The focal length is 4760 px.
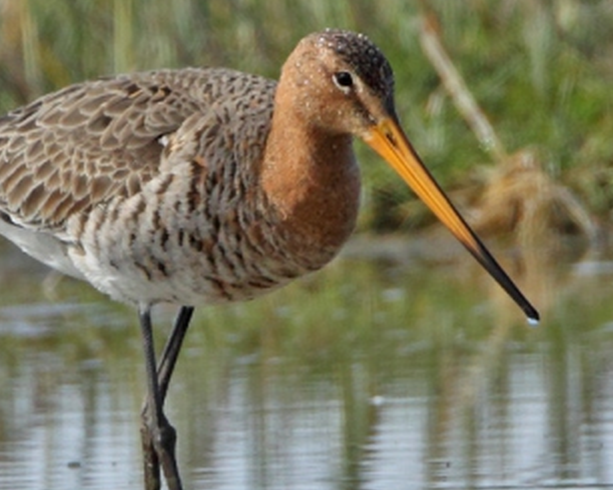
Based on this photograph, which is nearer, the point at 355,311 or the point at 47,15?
the point at 355,311

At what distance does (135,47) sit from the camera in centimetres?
2323

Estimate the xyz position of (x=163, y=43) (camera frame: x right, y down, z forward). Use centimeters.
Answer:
(-69, -98, 2300)

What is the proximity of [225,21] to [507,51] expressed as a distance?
1463mm

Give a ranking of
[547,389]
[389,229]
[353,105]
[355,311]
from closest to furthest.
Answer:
[353,105]
[547,389]
[355,311]
[389,229]

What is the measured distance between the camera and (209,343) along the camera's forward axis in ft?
61.3

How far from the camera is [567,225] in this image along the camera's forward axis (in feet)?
74.6

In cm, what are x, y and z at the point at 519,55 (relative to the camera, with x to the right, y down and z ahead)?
(108, -97, 2421)

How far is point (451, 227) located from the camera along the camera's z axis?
41.5 feet

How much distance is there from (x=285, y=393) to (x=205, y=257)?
111 inches

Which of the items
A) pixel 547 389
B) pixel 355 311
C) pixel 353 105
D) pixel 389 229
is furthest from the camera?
pixel 389 229

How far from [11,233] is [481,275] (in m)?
7.17

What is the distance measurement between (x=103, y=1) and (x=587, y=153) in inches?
117

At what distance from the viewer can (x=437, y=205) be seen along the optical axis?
12.5 meters

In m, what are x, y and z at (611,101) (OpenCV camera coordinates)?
(1.53, -0.72, 23.80)

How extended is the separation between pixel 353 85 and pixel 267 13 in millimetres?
11711

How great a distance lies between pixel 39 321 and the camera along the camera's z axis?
19.8 meters

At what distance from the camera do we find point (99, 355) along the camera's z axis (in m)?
18.0

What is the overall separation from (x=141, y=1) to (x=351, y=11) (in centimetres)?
108

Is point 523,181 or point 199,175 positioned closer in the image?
point 199,175

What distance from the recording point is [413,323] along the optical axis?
61.7 feet

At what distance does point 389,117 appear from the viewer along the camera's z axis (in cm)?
1251

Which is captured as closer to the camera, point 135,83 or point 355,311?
point 135,83
